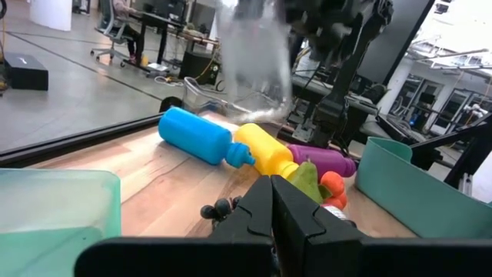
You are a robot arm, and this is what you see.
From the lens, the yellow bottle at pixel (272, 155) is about 0.467 meters away.
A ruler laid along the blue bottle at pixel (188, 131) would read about 0.198 meters.
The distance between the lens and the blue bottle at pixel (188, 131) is 0.471 meters.
